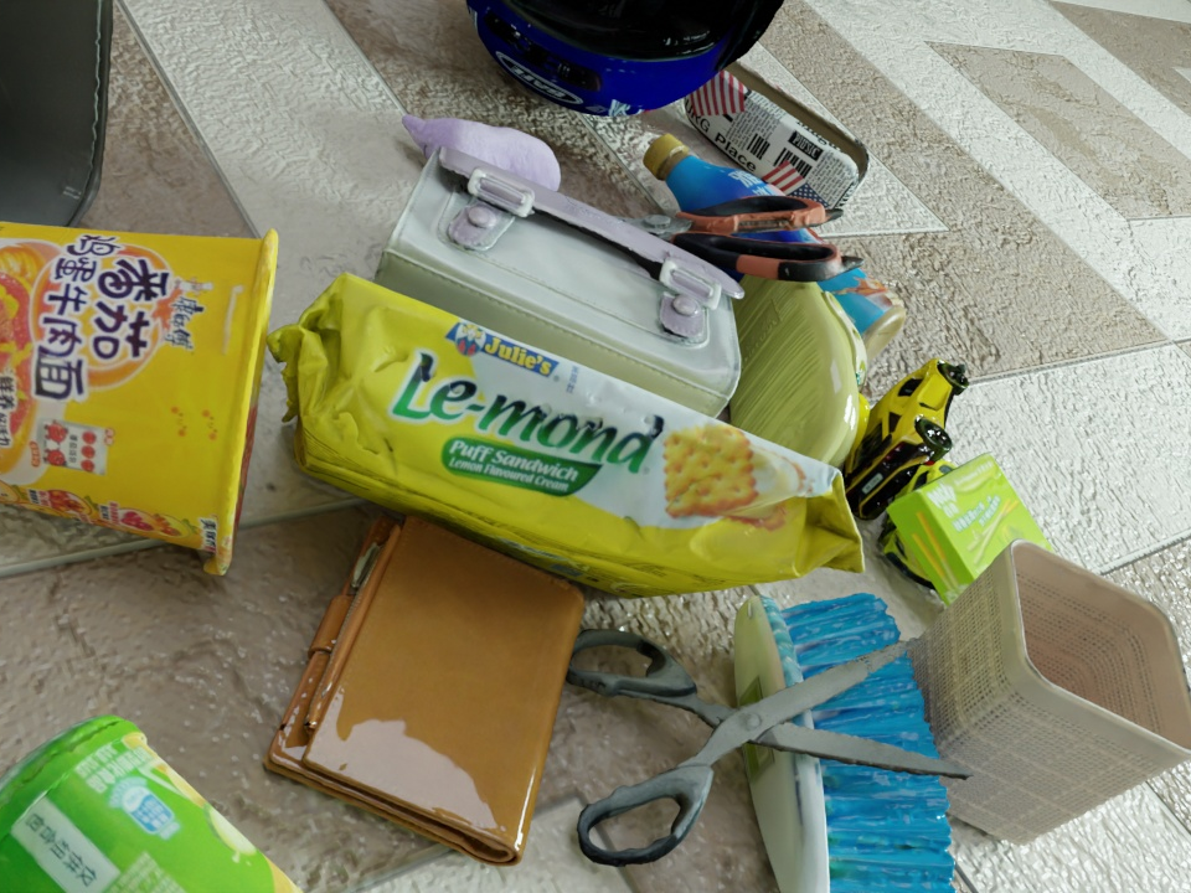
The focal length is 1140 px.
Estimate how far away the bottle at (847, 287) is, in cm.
80.1
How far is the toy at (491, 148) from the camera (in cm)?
76.3
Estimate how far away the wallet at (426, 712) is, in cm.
47.5
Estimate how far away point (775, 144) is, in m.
0.889
